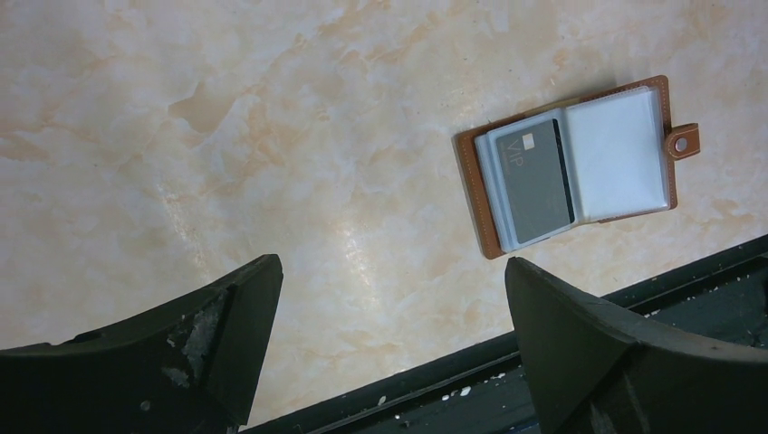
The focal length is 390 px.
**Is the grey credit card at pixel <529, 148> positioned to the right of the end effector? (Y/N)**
Y

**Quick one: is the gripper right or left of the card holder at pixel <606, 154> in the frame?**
left

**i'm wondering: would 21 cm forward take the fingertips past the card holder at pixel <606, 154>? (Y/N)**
Y

